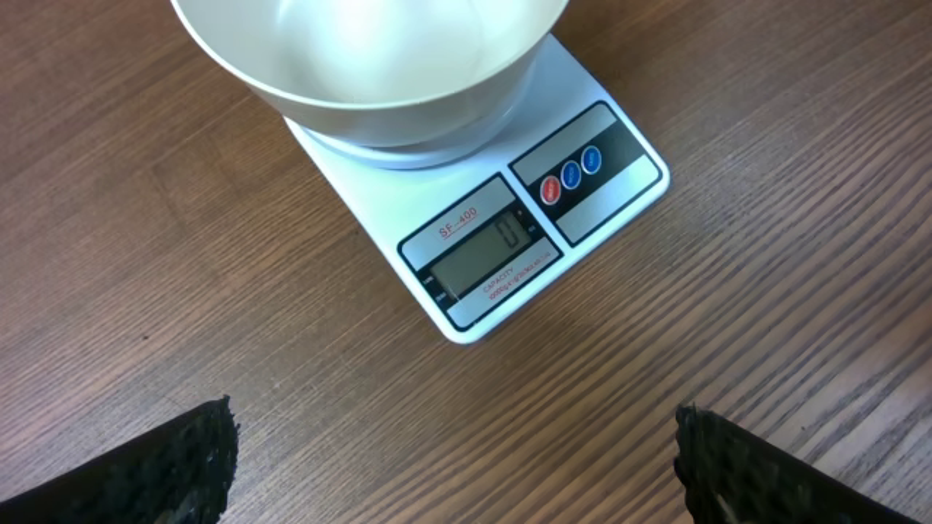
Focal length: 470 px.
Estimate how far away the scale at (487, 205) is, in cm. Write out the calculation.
True size ≈ 15.0 cm
Edges: (373, 238), (588, 73)
Apparent size = √((588 − 373)² + (238 − 73)²) = 271 px
Depth = focal length × true size / apparent size = 470 × 15.0 / 271 = 26.0 cm
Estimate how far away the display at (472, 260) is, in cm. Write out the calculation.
True size ≈ 5.1 cm
Edges: (441, 284), (520, 224)
Apparent size = √((520 − 441)² + (284 − 224)²) = 99 px
Depth = focal length × true size / apparent size = 470 × 5.1 / 99 = 24.2 cm
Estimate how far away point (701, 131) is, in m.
0.283
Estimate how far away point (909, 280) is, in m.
0.264
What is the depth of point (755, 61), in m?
0.296
